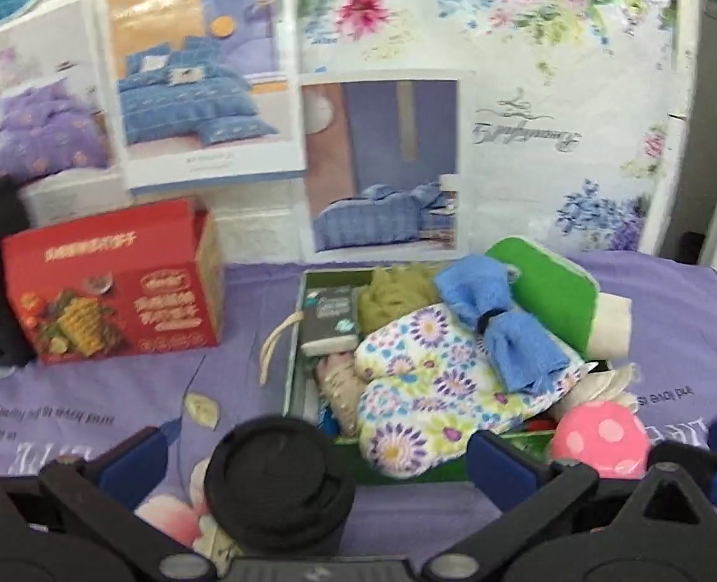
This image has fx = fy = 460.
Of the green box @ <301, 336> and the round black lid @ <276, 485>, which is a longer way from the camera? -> the green box
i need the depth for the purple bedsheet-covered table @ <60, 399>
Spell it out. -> forty centimetres
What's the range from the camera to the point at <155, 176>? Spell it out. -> forty-seven centimetres
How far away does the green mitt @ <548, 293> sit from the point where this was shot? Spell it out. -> thirty-seven centimetres
